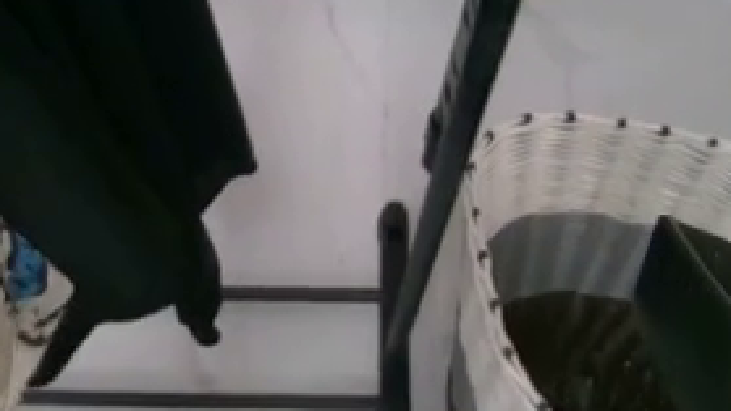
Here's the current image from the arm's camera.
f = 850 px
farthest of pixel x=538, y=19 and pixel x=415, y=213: pixel x=538, y=19
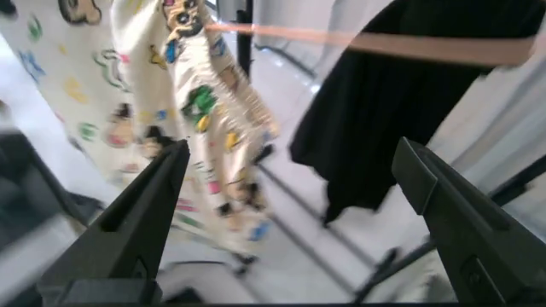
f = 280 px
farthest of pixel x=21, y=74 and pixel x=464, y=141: pixel x=21, y=74
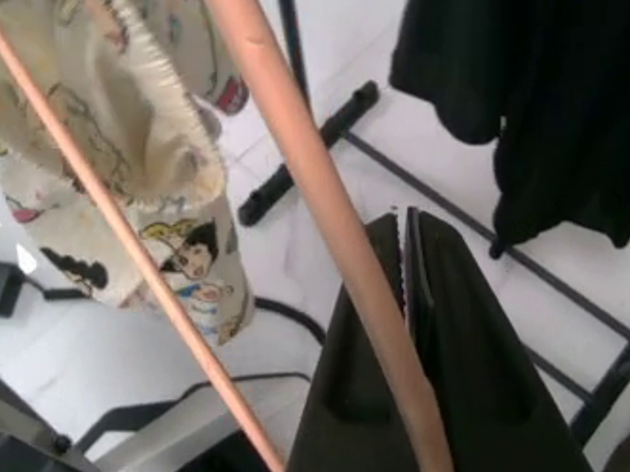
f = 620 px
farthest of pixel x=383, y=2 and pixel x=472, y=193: pixel x=383, y=2
